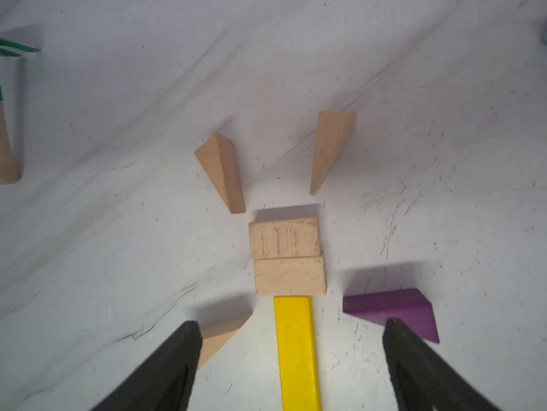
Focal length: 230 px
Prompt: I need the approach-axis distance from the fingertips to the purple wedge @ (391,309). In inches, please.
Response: about 2.0 inches

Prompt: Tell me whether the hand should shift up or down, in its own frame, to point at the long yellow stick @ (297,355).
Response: down

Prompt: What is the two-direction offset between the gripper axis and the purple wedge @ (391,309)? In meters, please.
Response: right 0.070 meters, then down 0.046 meters

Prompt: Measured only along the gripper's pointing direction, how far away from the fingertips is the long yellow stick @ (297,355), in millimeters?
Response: about 54 millimeters

